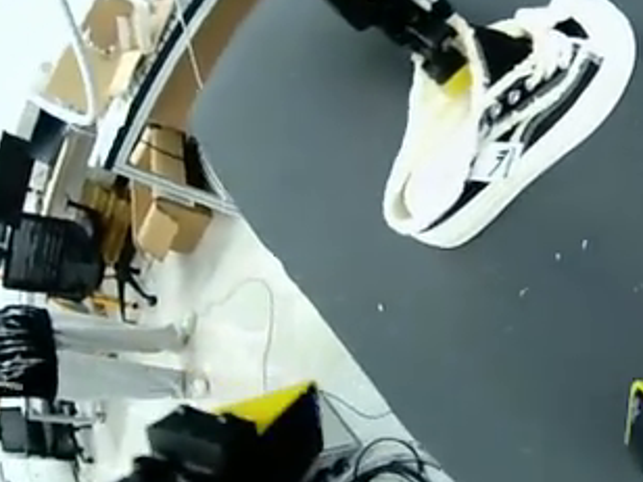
Input: What's the range from the camera to the shoe near [504, 117]? Reply in plain English.
Output: The picture puts the shoe near [504, 117] at a depth of 0.281 m.
Input: Hey, which is nearer the camera, point [124, 291] or point [487, 311]? Reply in plain English.
Output: Comparing point [124, 291] and point [487, 311], the smaller distance from the camera belongs to point [487, 311].
Input: which of point [474, 470] and point [403, 11] does the camera see from farther away
Reply in plain English.
Output: In this photo, of point [474, 470] and point [403, 11], the more distant one is point [474, 470].
Input: From the camera, how far is point [355, 432]? Reply in plain English.
Output: Point [355, 432] has a depth from the camera of 1.194 m.
Input: What's nearer the camera in this picture, point [489, 420] or point [211, 334]? Reply in plain English.
Output: Comparing point [489, 420] with point [211, 334], the nearer to the camera is point [489, 420].
